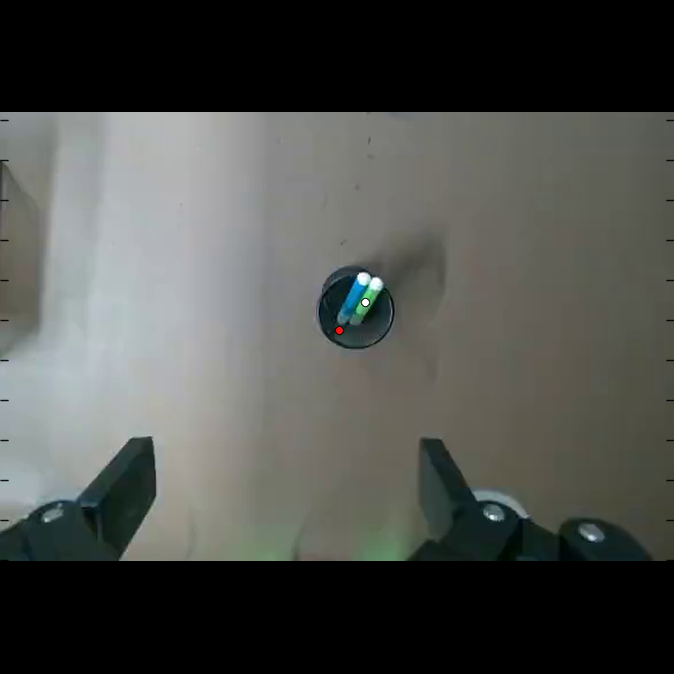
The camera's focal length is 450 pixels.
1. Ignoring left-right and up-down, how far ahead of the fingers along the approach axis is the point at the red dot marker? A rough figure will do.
42 cm
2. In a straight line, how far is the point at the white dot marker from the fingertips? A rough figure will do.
38 cm
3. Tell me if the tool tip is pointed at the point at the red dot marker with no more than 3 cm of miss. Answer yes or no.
No
